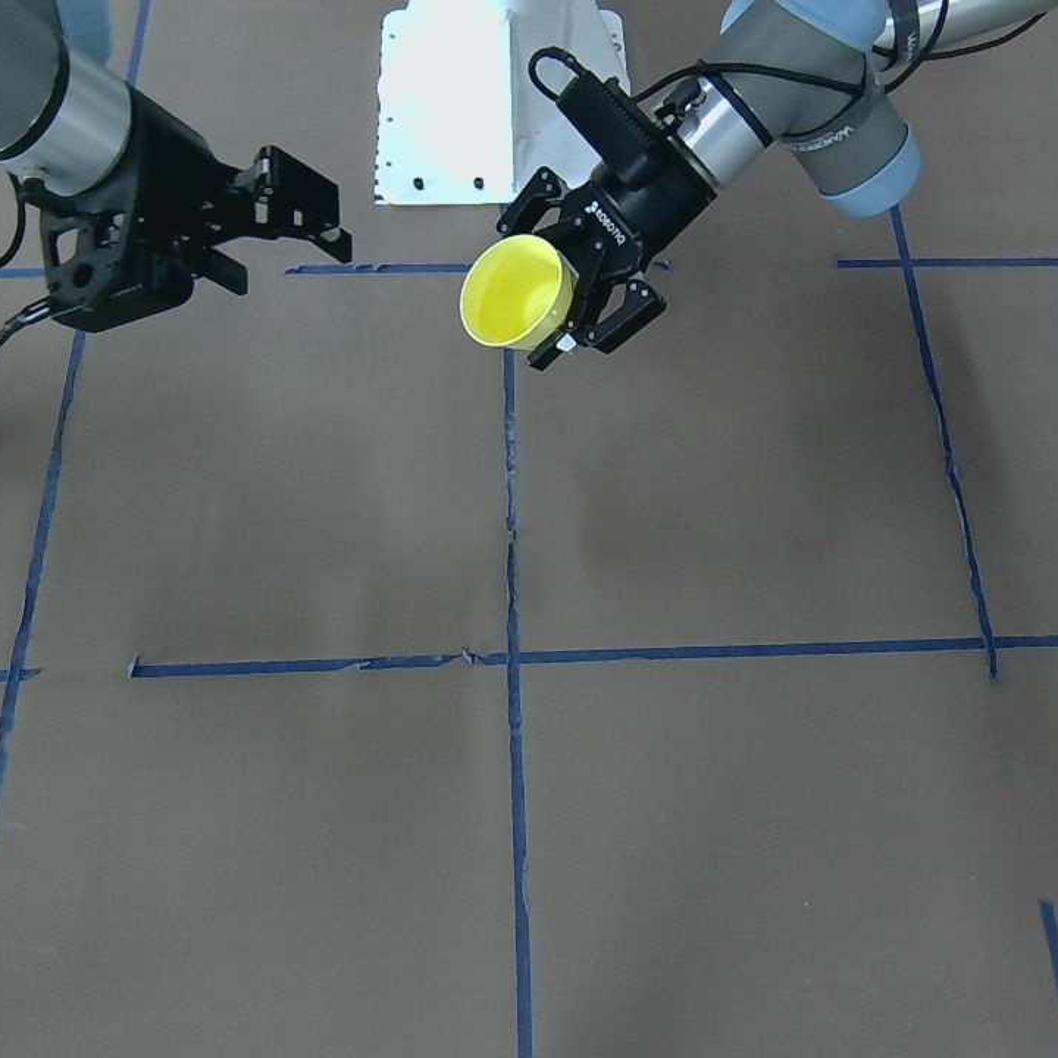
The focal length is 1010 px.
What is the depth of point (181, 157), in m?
0.57
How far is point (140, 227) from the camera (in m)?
0.58
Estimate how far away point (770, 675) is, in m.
0.84
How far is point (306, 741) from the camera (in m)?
0.80
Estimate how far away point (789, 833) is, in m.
0.79
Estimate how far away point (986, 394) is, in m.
0.96
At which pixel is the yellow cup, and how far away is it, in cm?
(510, 278), 76.3 cm
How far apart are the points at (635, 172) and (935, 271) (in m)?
0.46
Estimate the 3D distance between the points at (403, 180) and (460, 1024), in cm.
77.0
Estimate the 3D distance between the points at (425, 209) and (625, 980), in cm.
73.6
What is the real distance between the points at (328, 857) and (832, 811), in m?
0.39
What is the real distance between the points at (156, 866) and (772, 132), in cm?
68.7
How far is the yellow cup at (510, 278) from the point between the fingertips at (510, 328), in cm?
4.0
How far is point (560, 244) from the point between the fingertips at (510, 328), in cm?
7.1
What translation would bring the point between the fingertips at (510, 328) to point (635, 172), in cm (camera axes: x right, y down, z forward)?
8.9, -9.0, -7.1
